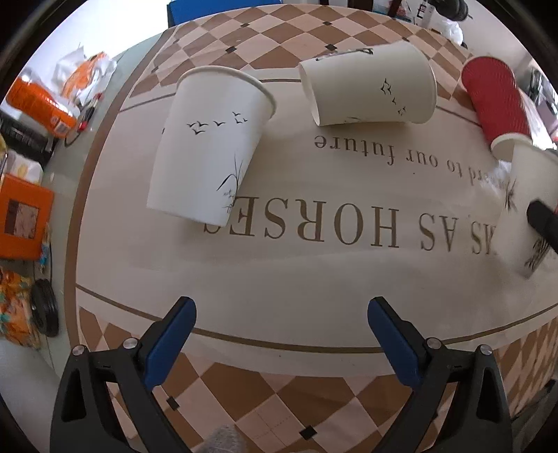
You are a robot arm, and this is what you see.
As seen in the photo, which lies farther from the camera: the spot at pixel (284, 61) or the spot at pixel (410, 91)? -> spot at pixel (284, 61)
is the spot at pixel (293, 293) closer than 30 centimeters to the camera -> yep
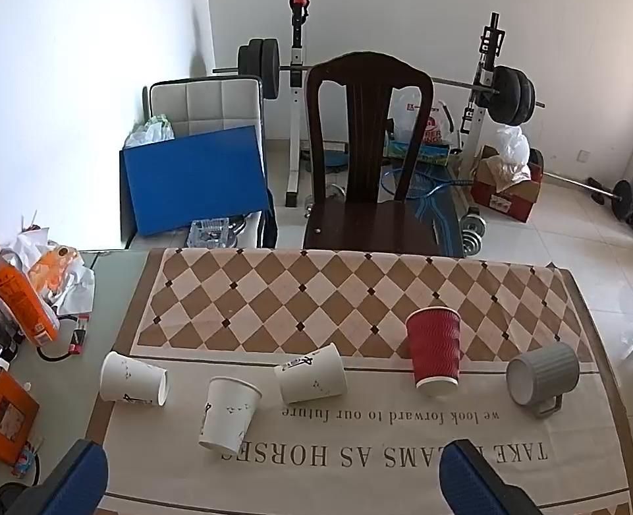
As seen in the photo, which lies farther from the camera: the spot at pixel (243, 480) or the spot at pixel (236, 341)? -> spot at pixel (236, 341)
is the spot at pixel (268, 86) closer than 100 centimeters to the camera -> nope
